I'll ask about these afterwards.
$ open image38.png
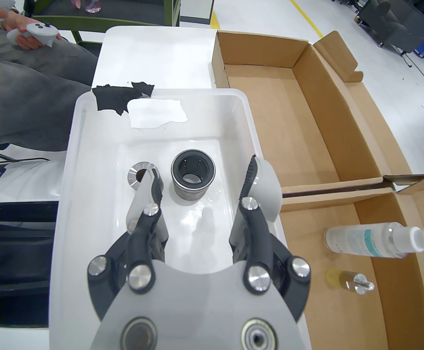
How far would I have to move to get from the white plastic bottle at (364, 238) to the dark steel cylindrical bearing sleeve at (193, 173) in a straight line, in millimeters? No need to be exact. 237 millimetres
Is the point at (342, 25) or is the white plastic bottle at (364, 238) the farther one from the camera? The point at (342, 25)
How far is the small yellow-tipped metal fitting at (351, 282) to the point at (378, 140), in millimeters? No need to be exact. 374 millimetres
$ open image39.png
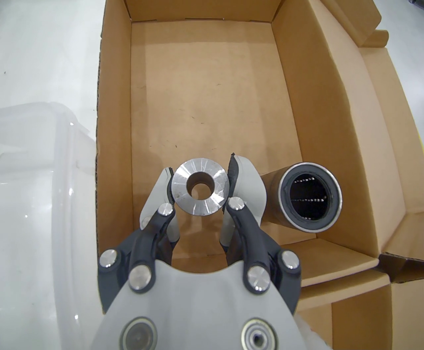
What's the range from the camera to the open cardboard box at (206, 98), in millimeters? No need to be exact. 196 millimetres
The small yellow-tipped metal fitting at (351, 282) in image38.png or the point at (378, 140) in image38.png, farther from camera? The point at (378, 140) in image38.png
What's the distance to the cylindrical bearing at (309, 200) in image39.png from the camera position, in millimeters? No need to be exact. 133 millimetres
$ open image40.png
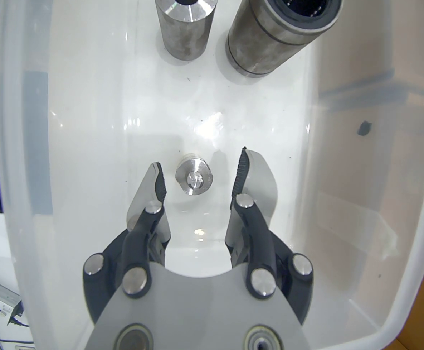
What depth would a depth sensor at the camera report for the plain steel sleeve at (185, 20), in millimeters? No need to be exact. 89 millimetres
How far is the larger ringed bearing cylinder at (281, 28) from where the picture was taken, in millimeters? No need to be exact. 80 millimetres
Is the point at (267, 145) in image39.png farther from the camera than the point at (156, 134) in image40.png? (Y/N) Y
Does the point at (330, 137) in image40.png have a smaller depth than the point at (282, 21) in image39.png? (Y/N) Y
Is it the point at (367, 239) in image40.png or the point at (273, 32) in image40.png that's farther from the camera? The point at (367, 239) in image40.png
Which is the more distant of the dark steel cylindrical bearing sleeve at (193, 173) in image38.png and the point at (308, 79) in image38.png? The point at (308, 79) in image38.png
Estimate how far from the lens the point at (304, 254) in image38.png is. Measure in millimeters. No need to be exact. 229 millimetres
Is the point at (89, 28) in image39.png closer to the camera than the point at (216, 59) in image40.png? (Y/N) N
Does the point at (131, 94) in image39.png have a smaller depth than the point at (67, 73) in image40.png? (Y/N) N
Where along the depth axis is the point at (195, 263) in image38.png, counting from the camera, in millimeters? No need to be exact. 212 millimetres
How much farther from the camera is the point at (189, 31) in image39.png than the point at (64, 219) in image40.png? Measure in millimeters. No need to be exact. 57 millimetres
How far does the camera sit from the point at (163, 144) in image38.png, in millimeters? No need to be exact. 269 millimetres
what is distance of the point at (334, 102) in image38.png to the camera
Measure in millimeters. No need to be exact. 286 millimetres
